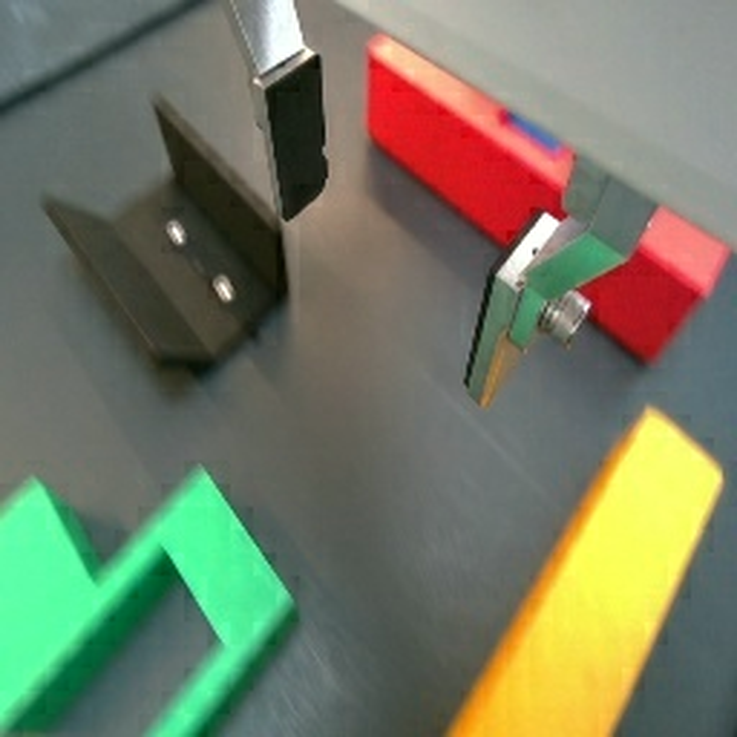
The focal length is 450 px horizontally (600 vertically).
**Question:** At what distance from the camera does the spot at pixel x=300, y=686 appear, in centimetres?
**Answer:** 19.6 centimetres

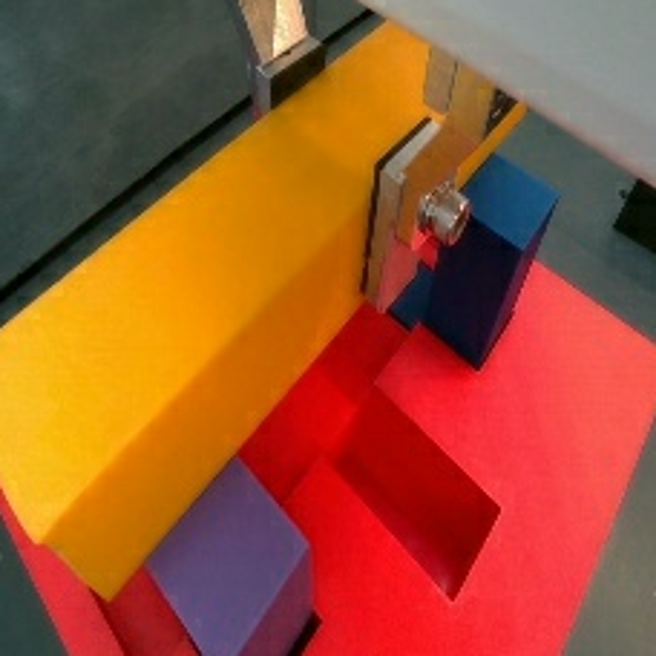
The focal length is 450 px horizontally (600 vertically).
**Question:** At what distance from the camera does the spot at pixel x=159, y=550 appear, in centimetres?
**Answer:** 11.0 centimetres

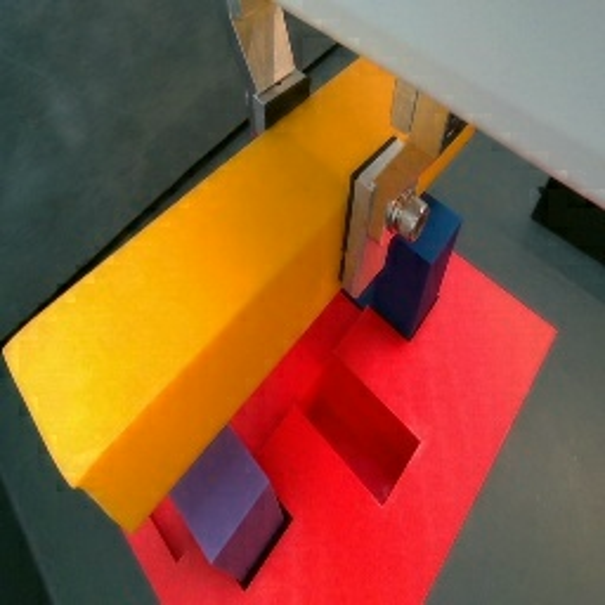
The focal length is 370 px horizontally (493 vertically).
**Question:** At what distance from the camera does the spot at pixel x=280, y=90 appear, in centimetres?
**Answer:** 12.7 centimetres

